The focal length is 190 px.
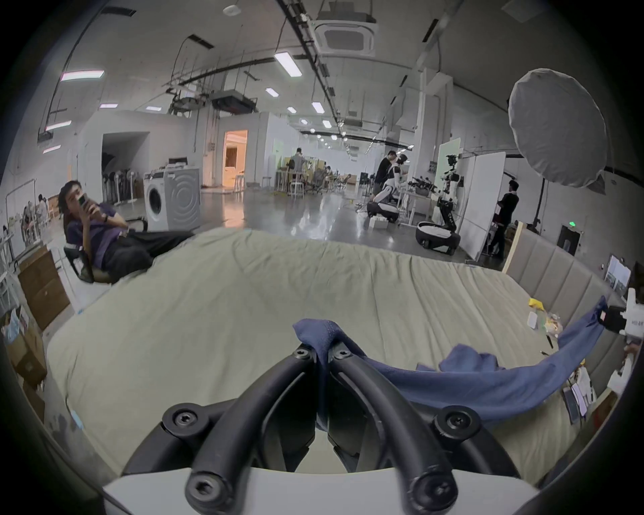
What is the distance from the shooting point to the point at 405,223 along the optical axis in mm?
3890

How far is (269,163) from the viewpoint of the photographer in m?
6.223

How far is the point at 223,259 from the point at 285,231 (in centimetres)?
216.8

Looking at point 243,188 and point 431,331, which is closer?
point 431,331

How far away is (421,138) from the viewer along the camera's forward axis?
14.921 ft

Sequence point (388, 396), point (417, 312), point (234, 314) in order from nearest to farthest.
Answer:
point (388, 396), point (234, 314), point (417, 312)

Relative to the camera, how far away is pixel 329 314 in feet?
1.658

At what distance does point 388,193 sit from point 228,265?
383.1 centimetres

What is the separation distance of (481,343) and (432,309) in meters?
0.210

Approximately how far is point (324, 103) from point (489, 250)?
712.2 centimetres

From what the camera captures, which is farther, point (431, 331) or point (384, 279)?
point (384, 279)

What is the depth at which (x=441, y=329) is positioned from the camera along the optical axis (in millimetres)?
480

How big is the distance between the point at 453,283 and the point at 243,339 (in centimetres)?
87.2

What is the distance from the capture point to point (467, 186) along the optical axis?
274.3 centimetres

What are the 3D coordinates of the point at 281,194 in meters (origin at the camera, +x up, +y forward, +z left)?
(1.935, 5.562, 1.235)

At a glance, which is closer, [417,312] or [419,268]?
[417,312]

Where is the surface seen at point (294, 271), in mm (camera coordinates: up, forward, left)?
(-50, 696, 103)

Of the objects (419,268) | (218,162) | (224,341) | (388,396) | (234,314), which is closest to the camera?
(388,396)

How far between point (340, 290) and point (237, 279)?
34.6 centimetres

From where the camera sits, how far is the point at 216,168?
6.039 metres

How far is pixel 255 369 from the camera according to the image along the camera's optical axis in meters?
0.322

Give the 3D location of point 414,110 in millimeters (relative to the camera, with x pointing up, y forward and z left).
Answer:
(5093, 4802, -3175)

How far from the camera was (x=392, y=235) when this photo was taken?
3143mm
